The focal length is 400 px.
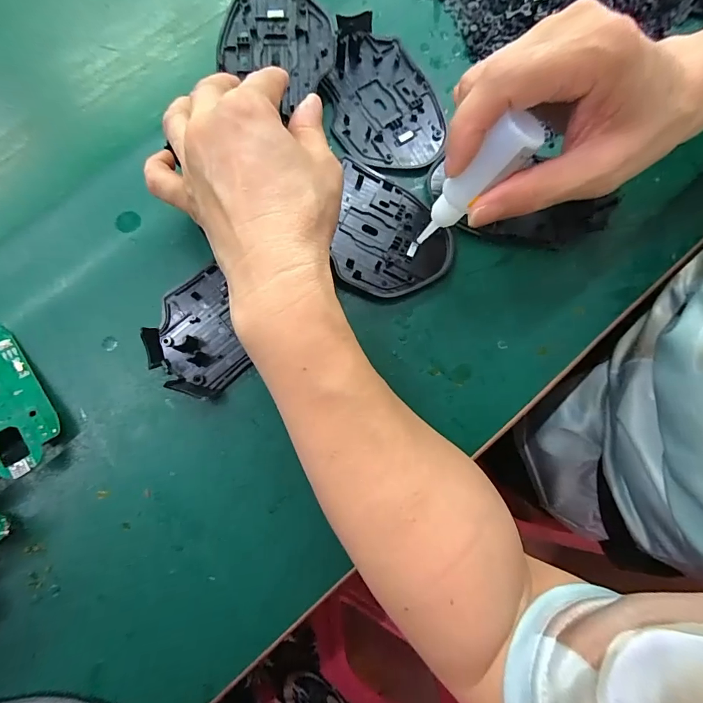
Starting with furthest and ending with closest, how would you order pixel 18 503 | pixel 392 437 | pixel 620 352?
pixel 620 352 → pixel 18 503 → pixel 392 437

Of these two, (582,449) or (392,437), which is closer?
(392,437)

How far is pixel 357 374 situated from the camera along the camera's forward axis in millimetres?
174

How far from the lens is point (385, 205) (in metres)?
0.265

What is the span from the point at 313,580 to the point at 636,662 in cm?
14.8

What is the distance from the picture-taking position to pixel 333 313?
17.1cm

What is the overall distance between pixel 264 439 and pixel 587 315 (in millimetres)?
223

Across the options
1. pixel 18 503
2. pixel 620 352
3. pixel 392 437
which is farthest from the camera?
pixel 620 352

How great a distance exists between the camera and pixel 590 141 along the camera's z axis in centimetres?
18.9

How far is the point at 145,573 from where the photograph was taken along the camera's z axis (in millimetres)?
214

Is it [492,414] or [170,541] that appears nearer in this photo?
[170,541]

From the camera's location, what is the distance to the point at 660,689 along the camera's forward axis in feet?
0.430

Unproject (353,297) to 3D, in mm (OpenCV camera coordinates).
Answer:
(0, -34, 254)

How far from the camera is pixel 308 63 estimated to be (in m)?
0.261

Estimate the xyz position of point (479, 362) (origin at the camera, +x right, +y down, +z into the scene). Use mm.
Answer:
(79, 7, 256)

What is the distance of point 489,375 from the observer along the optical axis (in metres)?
0.256

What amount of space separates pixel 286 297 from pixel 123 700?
0.757 ft

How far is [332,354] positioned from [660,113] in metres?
0.176

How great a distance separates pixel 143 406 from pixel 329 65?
0.248 m

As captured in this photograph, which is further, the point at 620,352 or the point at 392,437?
the point at 620,352

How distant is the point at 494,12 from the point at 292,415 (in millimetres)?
312

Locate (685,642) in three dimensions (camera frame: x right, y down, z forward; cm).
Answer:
(11.2, 9.8, 14.0)

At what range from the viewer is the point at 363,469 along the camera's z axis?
0.562 feet
